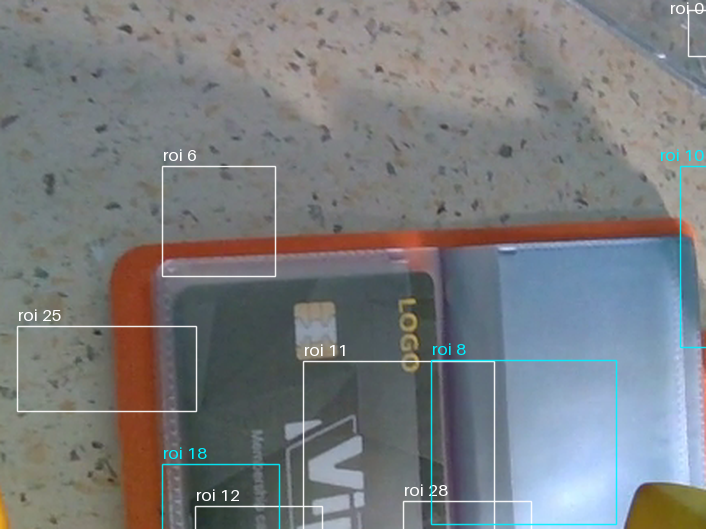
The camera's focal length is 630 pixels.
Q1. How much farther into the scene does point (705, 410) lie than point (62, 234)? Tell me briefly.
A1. Something like 44mm.

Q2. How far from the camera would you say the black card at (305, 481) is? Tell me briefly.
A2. 123mm.

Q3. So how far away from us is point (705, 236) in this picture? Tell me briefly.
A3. Close to 178mm.

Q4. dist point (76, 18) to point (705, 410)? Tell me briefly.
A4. I get 175mm.

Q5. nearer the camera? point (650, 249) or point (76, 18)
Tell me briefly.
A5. Point (76, 18) is closest.

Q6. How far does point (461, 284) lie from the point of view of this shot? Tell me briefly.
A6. I'd say 140mm.

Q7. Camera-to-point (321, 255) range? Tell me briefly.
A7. That's 129mm.

